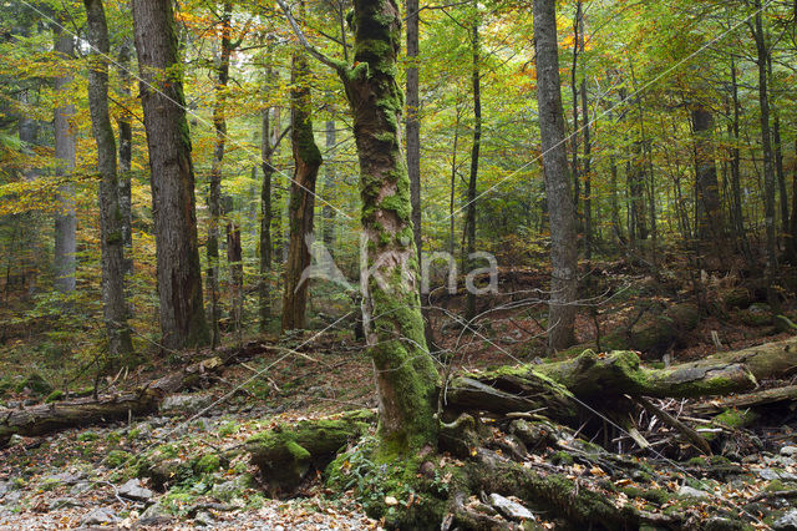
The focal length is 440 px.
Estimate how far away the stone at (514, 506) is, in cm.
296.3
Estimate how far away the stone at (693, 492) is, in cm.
300.0
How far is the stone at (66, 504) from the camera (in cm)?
365.7
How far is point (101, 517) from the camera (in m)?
3.33
